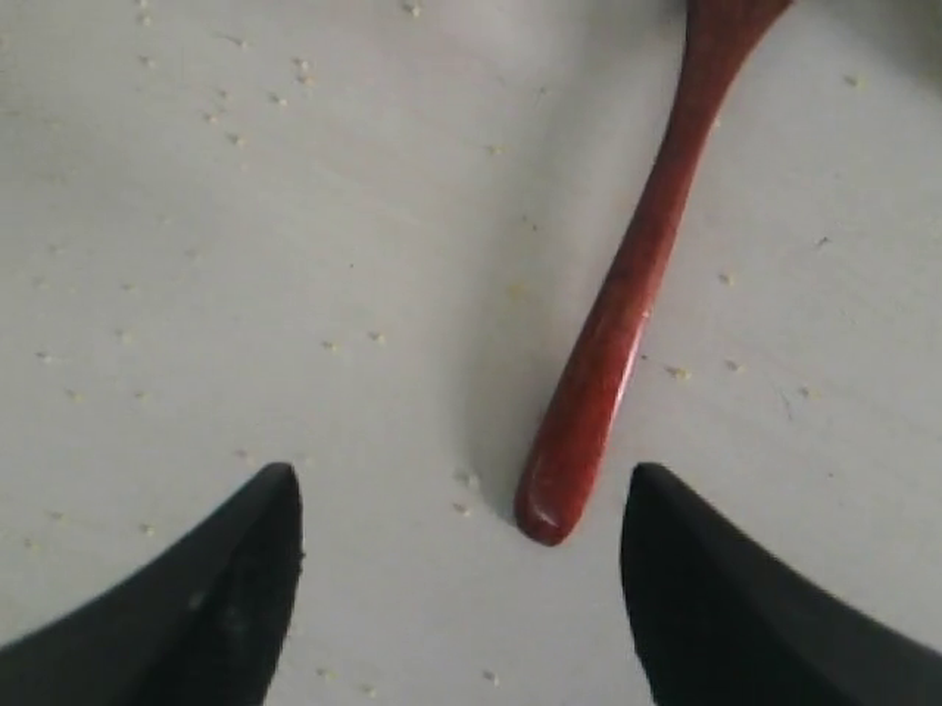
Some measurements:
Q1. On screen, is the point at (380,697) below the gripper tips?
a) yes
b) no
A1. a

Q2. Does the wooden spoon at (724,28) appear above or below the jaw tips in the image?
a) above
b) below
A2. a

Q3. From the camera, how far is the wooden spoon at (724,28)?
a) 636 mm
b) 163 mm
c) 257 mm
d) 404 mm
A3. b

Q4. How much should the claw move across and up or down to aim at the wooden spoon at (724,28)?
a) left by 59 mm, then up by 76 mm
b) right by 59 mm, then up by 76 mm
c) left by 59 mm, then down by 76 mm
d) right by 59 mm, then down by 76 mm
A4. b

